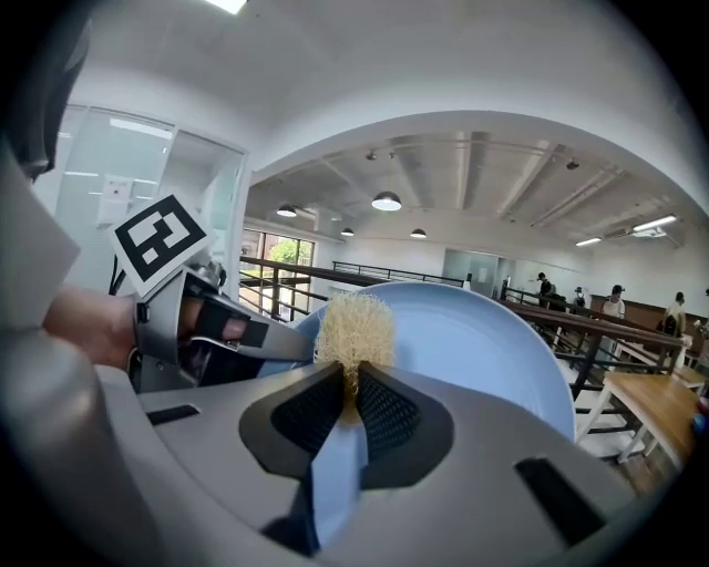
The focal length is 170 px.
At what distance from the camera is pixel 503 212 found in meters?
4.356

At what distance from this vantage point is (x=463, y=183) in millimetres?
3705

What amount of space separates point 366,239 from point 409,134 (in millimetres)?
6288

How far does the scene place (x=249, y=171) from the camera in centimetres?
177.5

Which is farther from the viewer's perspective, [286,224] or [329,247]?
[329,247]

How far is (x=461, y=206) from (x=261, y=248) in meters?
7.500

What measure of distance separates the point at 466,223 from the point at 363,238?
4.288m

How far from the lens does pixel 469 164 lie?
9.487ft

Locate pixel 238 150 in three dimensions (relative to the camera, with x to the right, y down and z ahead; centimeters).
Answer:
(-150.2, -171.1, 156.7)

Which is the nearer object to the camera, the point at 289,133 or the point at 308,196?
the point at 289,133

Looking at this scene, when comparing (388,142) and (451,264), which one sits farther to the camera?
(451,264)

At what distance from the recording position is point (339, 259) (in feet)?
26.044

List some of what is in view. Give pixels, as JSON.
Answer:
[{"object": "plate", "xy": [478, 344]}, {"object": "sponge", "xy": [356, 331]}]

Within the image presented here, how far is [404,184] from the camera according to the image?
4489 mm

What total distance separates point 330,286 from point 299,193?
443.2 cm

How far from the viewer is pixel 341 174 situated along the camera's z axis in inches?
173.92

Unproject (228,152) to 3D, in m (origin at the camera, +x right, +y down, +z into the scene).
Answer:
(-1.621, -1.673, 1.519)

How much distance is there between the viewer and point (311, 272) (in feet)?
4.605
